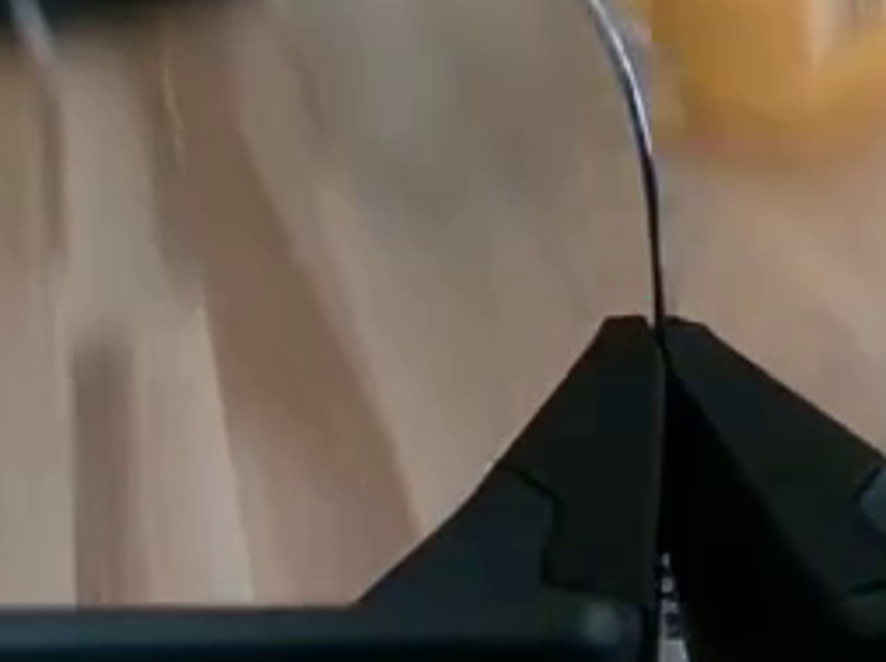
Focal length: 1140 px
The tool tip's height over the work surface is 6.6 inches.
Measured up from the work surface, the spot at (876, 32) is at 1.5 inches.
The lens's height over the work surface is 10.0 inches.
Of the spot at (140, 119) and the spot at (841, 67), the spot at (841, 67) is higher.
